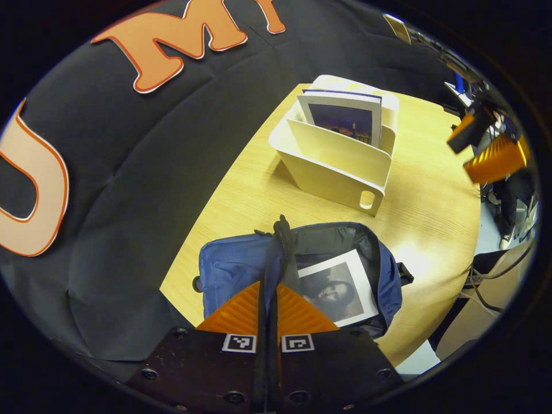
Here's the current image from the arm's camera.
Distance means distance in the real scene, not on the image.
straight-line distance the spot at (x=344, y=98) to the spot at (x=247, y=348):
37 cm.
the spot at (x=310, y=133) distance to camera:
37 cm.
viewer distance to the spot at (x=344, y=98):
25 cm.
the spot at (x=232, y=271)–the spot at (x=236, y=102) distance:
53 cm.
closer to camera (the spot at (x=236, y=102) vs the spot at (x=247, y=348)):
The spot at (x=247, y=348).
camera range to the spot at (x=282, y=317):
9 cm.
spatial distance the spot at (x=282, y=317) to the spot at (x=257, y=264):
26 cm.
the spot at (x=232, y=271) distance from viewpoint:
34 cm.
